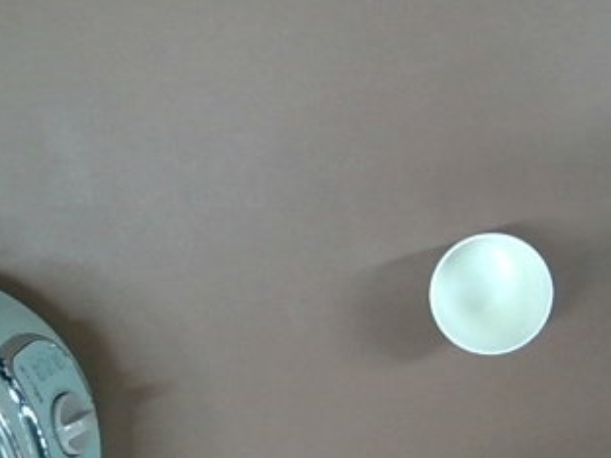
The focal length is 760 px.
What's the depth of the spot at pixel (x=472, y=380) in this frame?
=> 21.8 in.
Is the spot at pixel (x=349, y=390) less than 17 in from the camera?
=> No.
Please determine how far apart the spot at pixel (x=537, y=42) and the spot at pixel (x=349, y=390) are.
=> 11.3 in.
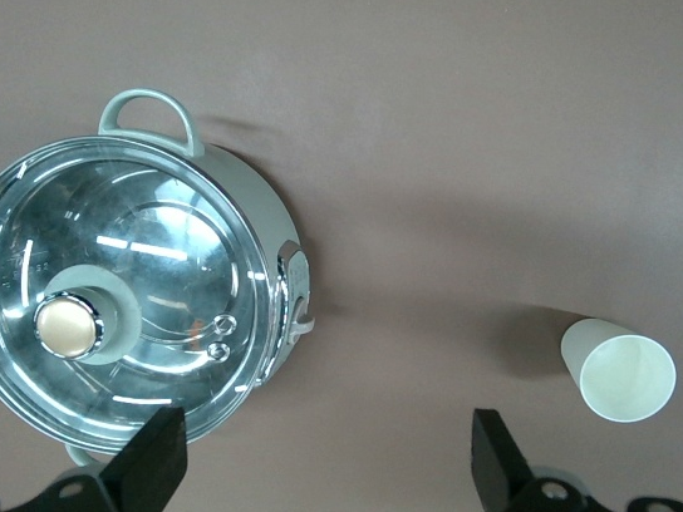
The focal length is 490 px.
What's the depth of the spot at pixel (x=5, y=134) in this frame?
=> 19.2 in.
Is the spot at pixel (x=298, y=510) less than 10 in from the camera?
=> No.
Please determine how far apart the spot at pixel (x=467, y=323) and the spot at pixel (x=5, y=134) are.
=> 19.5 in.
